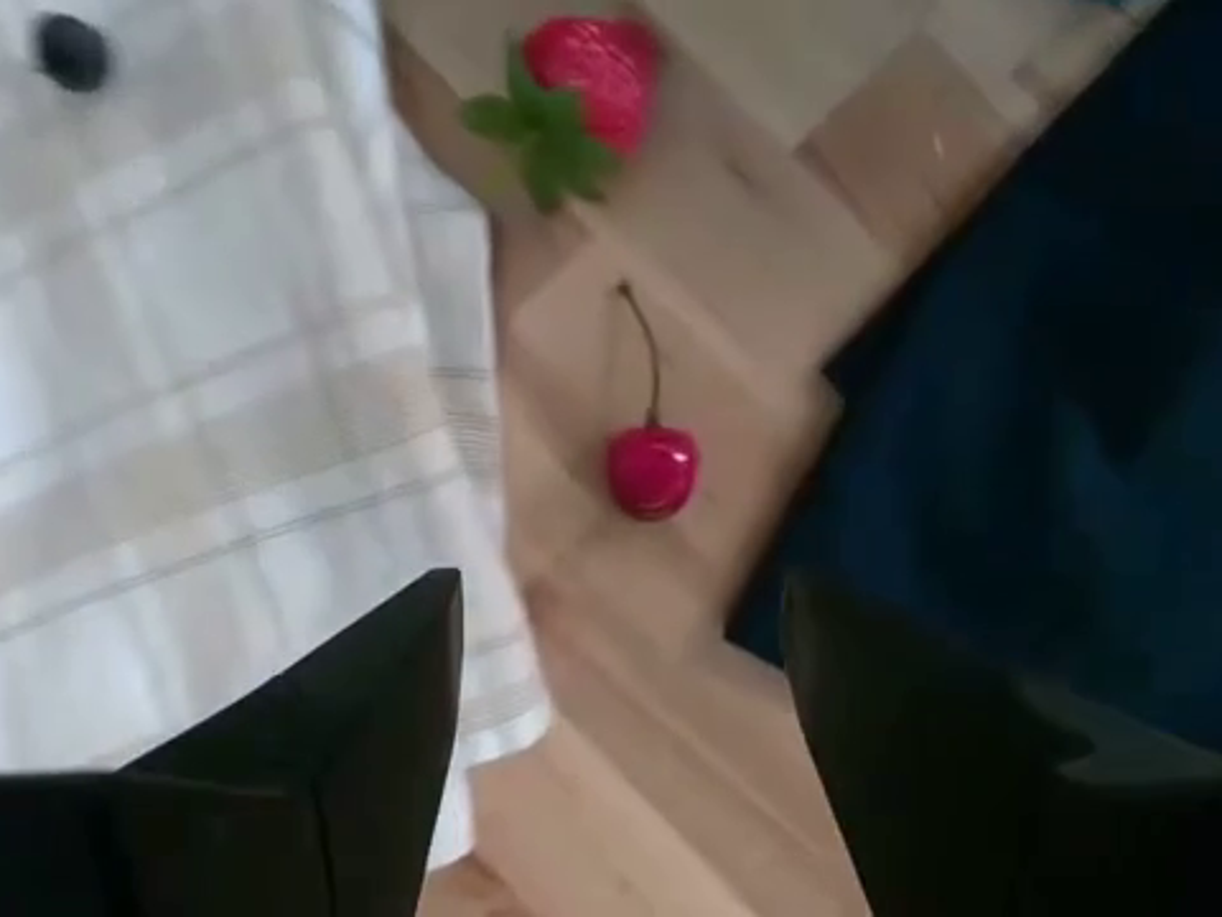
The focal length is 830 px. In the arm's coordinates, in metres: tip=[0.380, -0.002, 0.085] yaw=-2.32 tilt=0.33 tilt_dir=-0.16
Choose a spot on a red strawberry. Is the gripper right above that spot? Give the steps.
Red strawberry: pixel (594, 54)
Where the gripper would land: (669, 514)
Error right in the image ≈ -0.016 m
Error up in the image ≈ 0.093 m
Image right, in the arm's axes = (cos(yaw), sin(yaw)) = (cos(-2.32), sin(-2.32)) = (-0.681, -0.732)
Image up, in the arm's axes = (-sin(yaw), cos(yaw)) = (0.732, -0.681)
Move = error right · image right + error up · image up = -0.016 · (-0.681, -0.732) + 0.093 · (0.732, -0.681) = (0.079, -0.052) m
New position = tip + move = (0.380, -0.002) + (0.079, -0.052) = (0.459, -0.054) m
Length of the move = √(0.079² + (-0.052)²) = 0.095 m
Lined up (within 0.02 m)? 0.095 ≥ 0.02, so no
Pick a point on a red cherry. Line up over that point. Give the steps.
Red cherry: pixel (650, 449)
Where the gripper would land: (669, 514)
Error right in the image ≈ -0.004 m
Error up in the image ≈ 0.014 m
Image right, in the arm's axes = (cos(yaw), sin(yaw)) = (cos(-2.32), sin(-2.32)) = (-0.681, -0.732)
Image up, in the arm's axes = (-sin(yaw), cos(yaw)) = (0.732, -0.681)
Move = error right · image right + error up · image up = -0.004 · (-0.681, -0.732) + 0.014 · (0.732, -0.681) = (0.013, -0.007) m
New position = tip + move = (0.380, -0.002) + (0.013, -0.007) = (0.393, -0.009) m
Length of the move = √(0.013² + (-0.007)²) = 0.015 m
Lined up before moving (within 0.02 m)? 0.015 < 0.02, so yes
